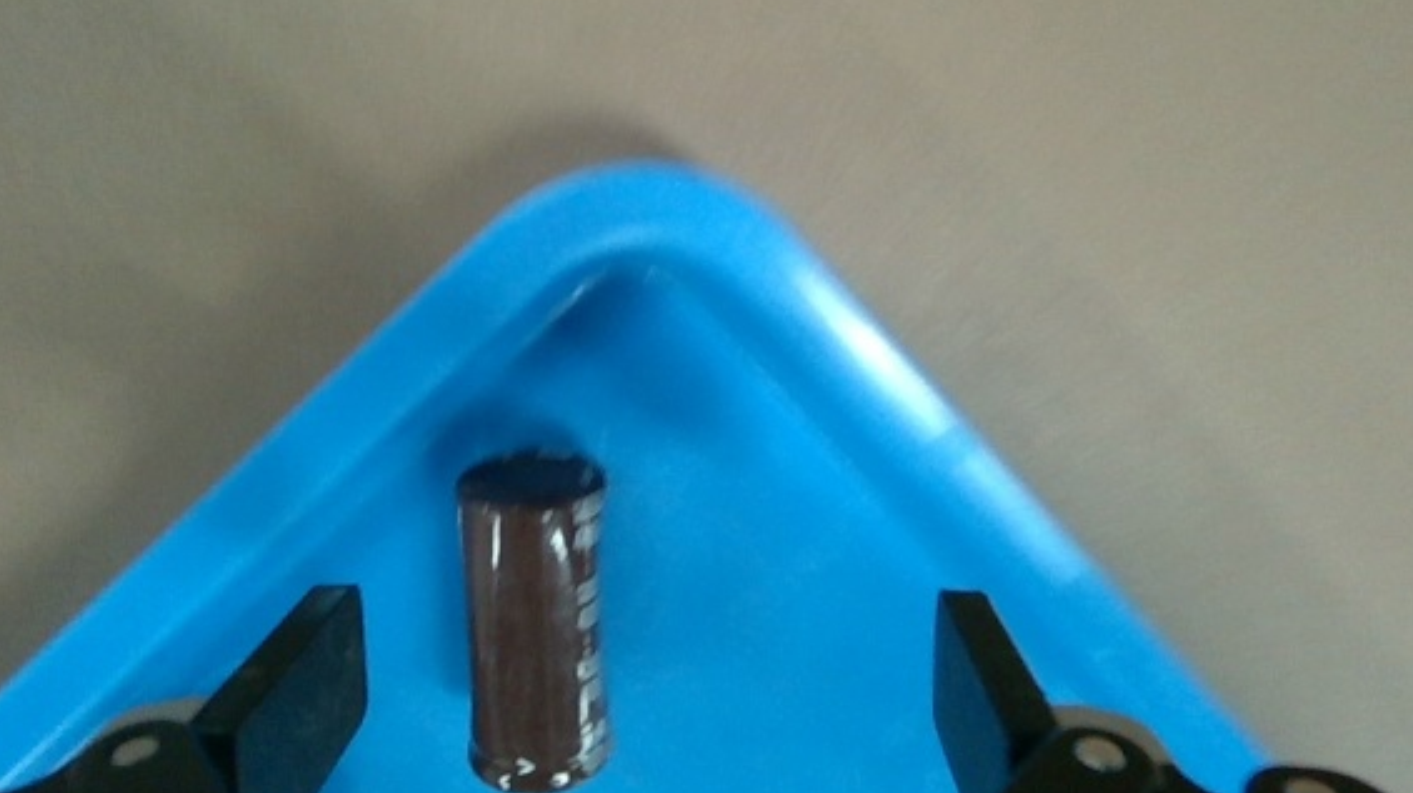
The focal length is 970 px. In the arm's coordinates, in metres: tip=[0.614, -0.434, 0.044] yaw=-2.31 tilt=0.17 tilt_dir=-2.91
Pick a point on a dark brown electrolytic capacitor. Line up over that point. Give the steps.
Dark brown electrolytic capacitor: at (531, 616)
Spot straight below the gripper: (632, 524)
Offset right in the picture ≈ -0.021 m
Offset up in the picture ≈ -0.008 m
Picture right, in the arm's axes = (cos(yaw), sin(yaw)) = (cos(-2.31), sin(-2.31)) = (-0.674, -0.739)
Picture up, in the arm's axes = (-sin(yaw), cos(yaw)) = (0.739, -0.674)
Move = offset right · picture right + offset up · picture up = -0.021 · (-0.674, -0.739) + (-0.008) · (0.739, -0.674) = (0.008, 0.021) m
Target = tip + move = (0.614, -0.434) + (0.008, 0.021) = (0.622, -0.413) m
Length of the move = √(0.008² + 0.021²) = 0.022 m
Already lined up (within 0.02 m)? 0.022 ≥ 0.02, so no
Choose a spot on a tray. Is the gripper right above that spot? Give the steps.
Tray: at (278, 529)
Spot straight below the gripper: (632, 524)
Offset right in the picture ≈ -0.063 m
Offset up in the picture ≈ 0.018 m
Picture right, in the arm's axes = (cos(yaw), sin(yaw)) = (cos(-2.31), sin(-2.31)) = (-0.674, -0.739)
Picture up, in the arm's axes = (-sin(yaw), cos(yaw)) = (0.739, -0.674)
Move = offset right · picture right + offset up · picture up = -0.063 · (-0.674, -0.739) + 0.018 · (0.739, -0.674) = (0.056, 0.034) m
Target = tip + move = (0.614, -0.434) + (0.056, 0.034) = (0.670, -0.400) m
Length of the move = √(0.056² + 0.034²) = 0.066 m
Lined up (within 0.02 m)? 0.066 ≥ 0.02, so no
